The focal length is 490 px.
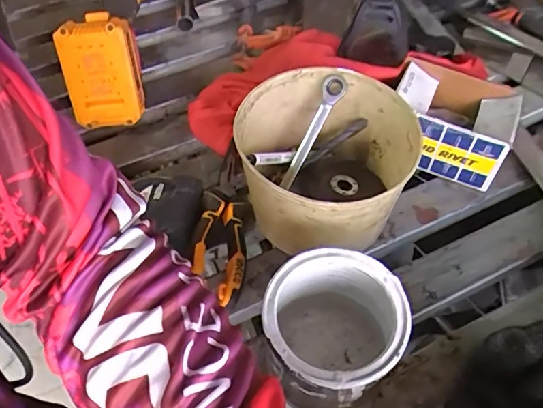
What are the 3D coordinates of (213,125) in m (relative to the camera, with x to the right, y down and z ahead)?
(-0.068, -0.092, 0.573)

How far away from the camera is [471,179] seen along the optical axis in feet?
1.669

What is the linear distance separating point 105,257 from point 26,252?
0.131 ft

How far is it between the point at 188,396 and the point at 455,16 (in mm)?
595

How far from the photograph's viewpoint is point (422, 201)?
512mm

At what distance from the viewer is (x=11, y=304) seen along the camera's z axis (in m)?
0.262

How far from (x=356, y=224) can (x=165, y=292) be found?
20.4 centimetres

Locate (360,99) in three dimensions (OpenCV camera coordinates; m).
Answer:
(0.087, -0.102, 0.479)

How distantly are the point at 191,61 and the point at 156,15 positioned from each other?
5.15 inches

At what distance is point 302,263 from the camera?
354mm

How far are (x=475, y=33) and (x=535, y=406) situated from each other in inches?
18.35

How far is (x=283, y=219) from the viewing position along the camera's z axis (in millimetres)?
428

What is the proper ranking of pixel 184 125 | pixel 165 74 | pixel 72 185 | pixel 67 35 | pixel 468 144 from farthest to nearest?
pixel 165 74 > pixel 184 125 > pixel 67 35 > pixel 468 144 > pixel 72 185

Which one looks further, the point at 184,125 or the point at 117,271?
the point at 184,125

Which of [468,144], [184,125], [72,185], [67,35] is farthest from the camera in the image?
[184,125]

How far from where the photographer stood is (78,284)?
26.1cm

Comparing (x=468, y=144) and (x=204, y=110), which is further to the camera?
(x=204, y=110)

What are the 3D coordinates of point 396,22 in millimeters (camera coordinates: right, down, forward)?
(129, -186, 502)

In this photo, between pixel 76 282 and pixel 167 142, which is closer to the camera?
pixel 76 282

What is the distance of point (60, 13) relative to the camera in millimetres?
805

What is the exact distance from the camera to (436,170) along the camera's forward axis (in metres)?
0.528

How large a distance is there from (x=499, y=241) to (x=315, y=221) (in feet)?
0.671

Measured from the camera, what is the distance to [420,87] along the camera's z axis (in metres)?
0.529
